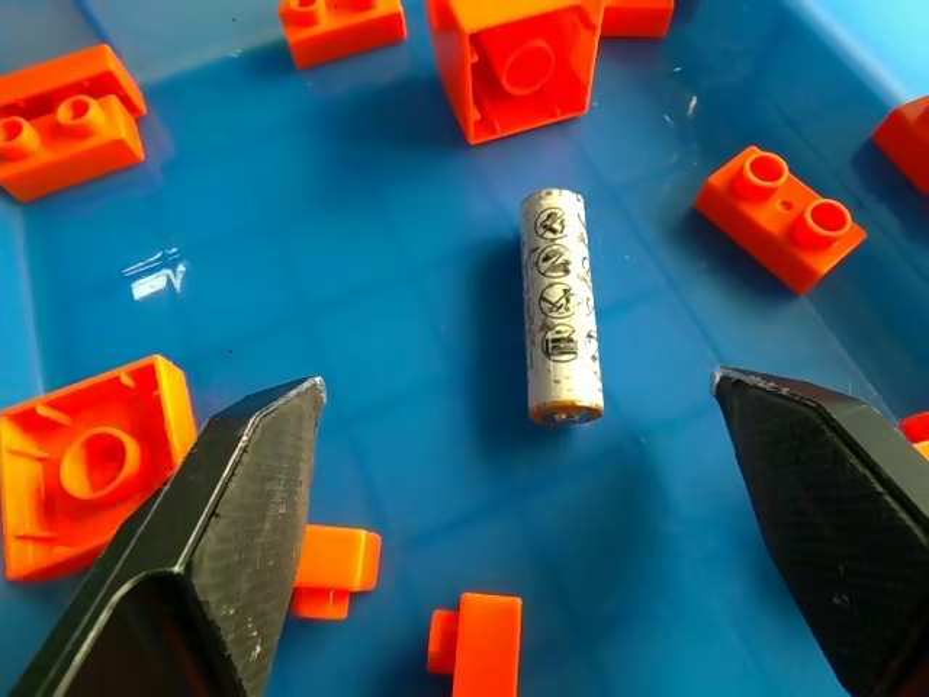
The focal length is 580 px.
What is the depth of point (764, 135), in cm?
13.8
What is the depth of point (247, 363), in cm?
12.2
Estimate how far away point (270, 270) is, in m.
0.13
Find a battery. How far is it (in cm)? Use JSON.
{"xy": [562, 349], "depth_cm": 10.5}
